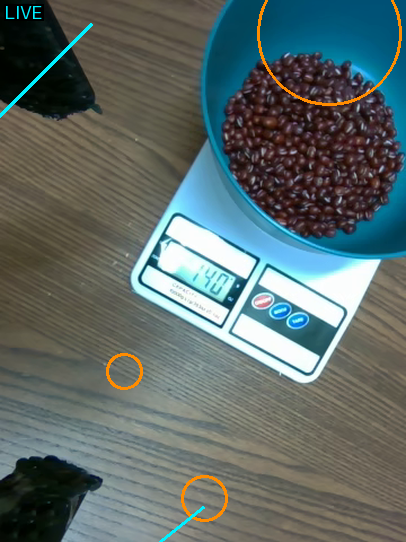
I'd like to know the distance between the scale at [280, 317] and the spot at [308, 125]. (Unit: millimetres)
125 mm

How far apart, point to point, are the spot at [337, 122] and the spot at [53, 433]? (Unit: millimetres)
277 mm

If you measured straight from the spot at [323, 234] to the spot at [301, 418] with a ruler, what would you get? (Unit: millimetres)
136 mm

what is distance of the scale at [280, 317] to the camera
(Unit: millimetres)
256 mm

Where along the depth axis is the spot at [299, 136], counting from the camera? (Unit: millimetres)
230 mm

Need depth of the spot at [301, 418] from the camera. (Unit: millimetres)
265 mm

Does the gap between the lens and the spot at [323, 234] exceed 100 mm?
Yes

